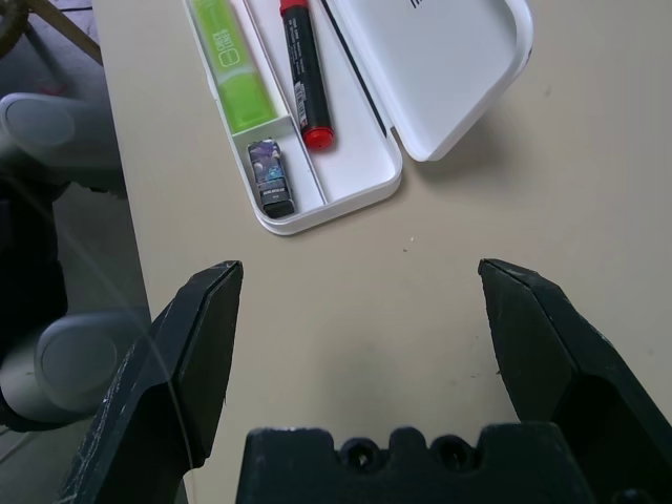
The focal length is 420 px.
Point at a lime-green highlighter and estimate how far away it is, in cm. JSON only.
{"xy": [233, 74], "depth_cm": 24.8}
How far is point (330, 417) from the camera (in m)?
0.208
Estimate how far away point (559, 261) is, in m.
0.220
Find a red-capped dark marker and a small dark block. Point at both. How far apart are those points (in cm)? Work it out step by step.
Red-capped dark marker: at (306, 71), depth ≈ 24.2 cm
Small dark block: at (270, 176), depth ≈ 22.7 cm
Offset across the image ≈ 6.7 cm
Depth offset = 24.2 - 22.7 = 1.5 cm
Straight-line distance = sqrt(offset across the image^2 + depth offset^2) = sqrt(6.7^2 + 1.5^2) = 6.9 cm
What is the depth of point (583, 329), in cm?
8.3
